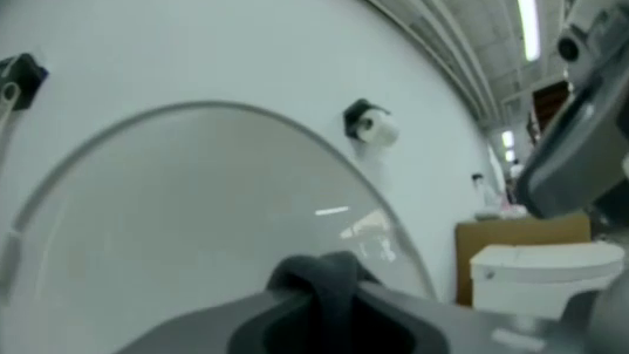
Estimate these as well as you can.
1. Let me know whether the toilet roll at column 377, row 127 exceeds 30 cm in width.
no
2. Estimate the camera's range to the toilet roll at column 377, row 127. No need to be exact. Use a full sentence.
Relative to the camera, the toilet roll at column 377, row 127 sits at a depth of 49 cm.
